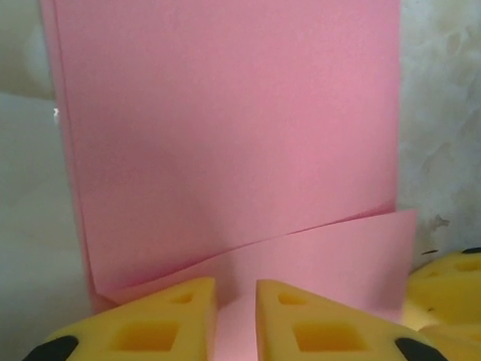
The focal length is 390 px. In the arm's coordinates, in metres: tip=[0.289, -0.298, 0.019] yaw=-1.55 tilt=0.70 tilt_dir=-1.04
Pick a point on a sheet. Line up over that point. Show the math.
Sheet: at (231, 91)
Where the gripper would land: (225, 289)
Gap right in the image ~ 0.001 m
Gap up in the image ~ 0.049 m
Image right, in the arm's axes = (cos(yaw), sin(yaw)) = (cos(-1.55), sin(-1.55)) = (0.021, -1.000)
Image up, in the arm's axes = (-sin(yaw), cos(yaw)) = (1.000, 0.021)
Move = gap right * image right + gap up * image up = 0.001 * (0.021, -1.000) + 0.049 * (1.000, 0.021) = (0.049, 0.000) m
New position = tip + move = (0.289, -0.298) + (0.049, 0.000) = (0.338, -0.298) m
Distance to move = sqrt(0.049**2 + 0.000**2) = 0.049 m
Lined up before the move (within 0.02 m)? 0.049 >= 0.02, so no
